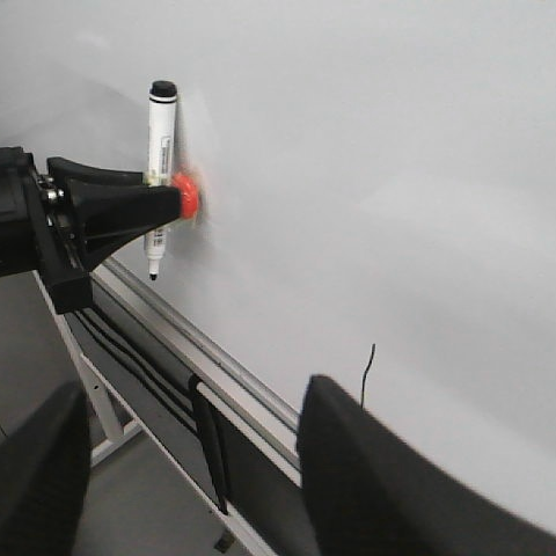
Prompt: What's the planar correction from the current tool axis to the marker (centimeters)?
Response: 1.6 cm left; 5.0 cm up

Prompt: How much more must the gripper move forward for its fingers to be level with the marker (centimeters)?
Response: 23.3 cm

